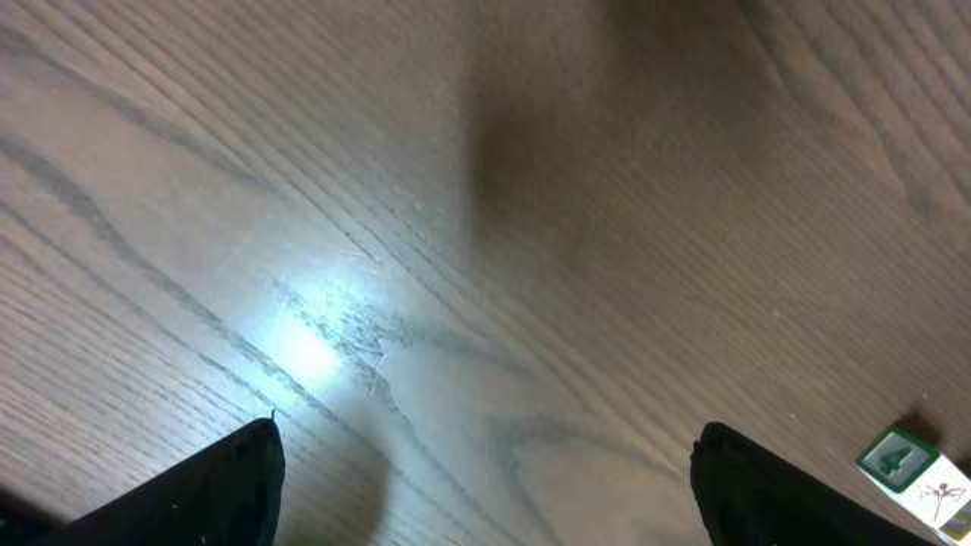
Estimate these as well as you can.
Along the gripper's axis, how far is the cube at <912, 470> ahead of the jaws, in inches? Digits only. 4.1
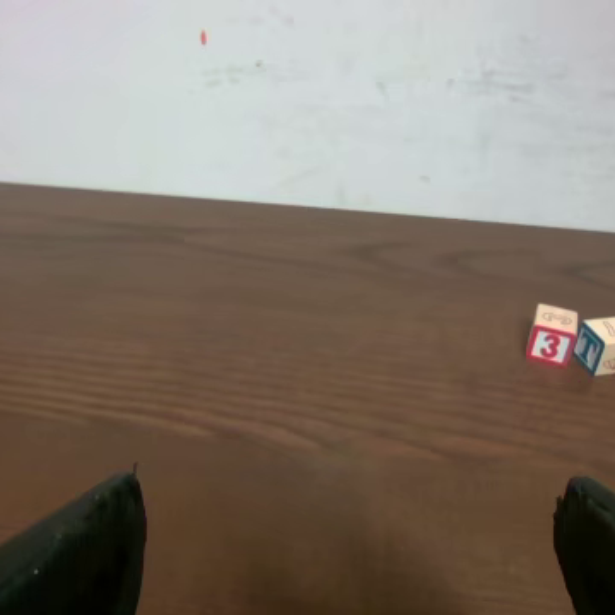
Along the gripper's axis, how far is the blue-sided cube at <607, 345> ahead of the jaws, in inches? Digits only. 9.9
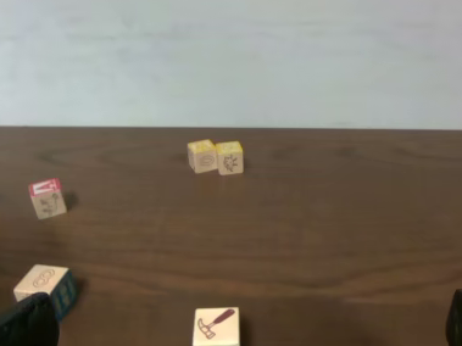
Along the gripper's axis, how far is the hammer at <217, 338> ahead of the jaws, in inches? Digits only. 4.5
